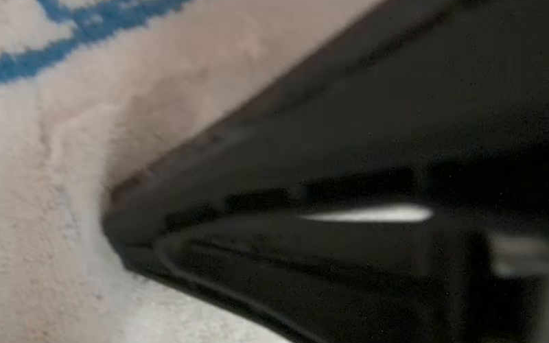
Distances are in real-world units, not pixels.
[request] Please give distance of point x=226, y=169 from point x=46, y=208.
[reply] 0.042 meters
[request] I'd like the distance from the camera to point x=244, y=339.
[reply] 0.119 meters
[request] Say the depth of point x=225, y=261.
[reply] 0.094 meters
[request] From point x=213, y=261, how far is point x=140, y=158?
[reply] 0.030 meters
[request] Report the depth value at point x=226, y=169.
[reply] 0.075 meters
